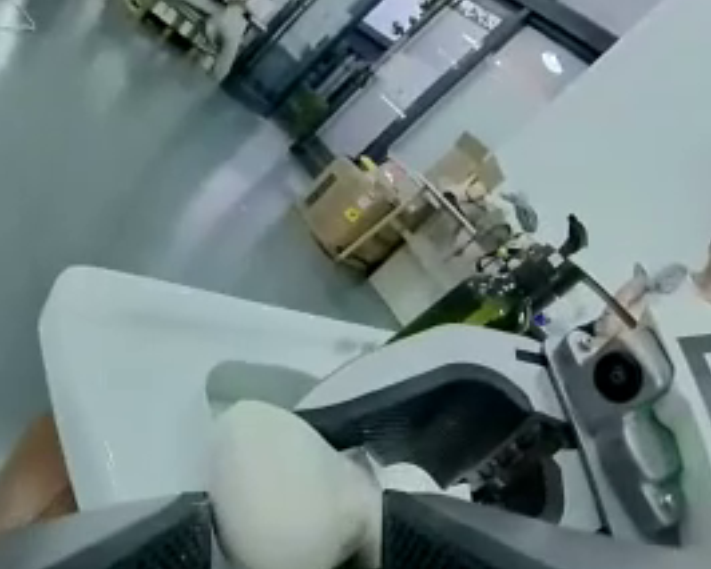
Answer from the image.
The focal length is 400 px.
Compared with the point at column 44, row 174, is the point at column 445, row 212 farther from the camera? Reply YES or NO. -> YES
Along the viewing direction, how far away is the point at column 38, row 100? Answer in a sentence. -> The point at column 38, row 100 sits 1.07 m from the camera.
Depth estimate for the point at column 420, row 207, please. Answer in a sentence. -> From where the picture was taken, the point at column 420, row 207 is about 2.50 m away.
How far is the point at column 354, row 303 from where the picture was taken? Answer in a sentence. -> The depth of the point at column 354, row 303 is 2.28 m.
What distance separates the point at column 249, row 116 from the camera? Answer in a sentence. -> The range from the camera to the point at column 249, row 116 is 3.66 m.
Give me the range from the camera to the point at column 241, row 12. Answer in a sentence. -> The distance from the camera to the point at column 241, row 12 comes out to 3.61 m.
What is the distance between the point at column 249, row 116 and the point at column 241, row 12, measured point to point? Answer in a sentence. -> Measured point to point, the point at column 249, row 116 and the point at column 241, row 12 are 1.19 m apart.
